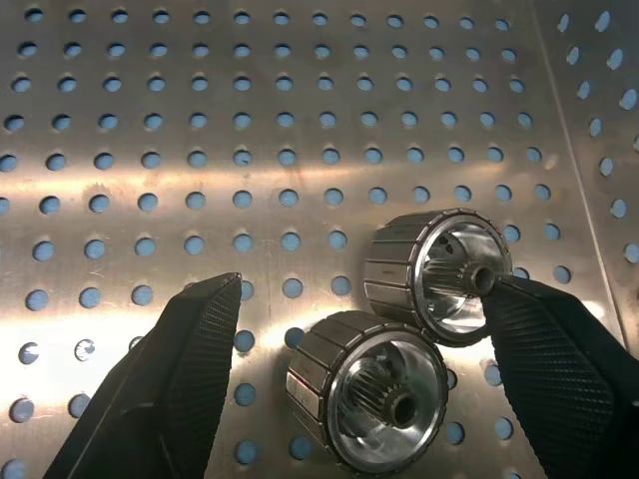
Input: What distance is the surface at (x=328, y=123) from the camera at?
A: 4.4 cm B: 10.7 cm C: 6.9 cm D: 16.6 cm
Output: D
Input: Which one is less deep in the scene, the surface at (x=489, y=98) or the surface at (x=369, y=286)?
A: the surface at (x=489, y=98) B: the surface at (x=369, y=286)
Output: B
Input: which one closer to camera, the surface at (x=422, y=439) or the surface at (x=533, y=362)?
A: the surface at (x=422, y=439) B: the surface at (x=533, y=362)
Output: B
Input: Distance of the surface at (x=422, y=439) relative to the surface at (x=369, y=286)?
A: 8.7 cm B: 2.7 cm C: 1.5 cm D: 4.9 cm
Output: D
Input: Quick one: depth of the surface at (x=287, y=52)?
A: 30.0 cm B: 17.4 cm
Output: B
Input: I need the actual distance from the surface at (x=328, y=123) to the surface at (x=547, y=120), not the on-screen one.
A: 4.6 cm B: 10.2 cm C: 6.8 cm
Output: B
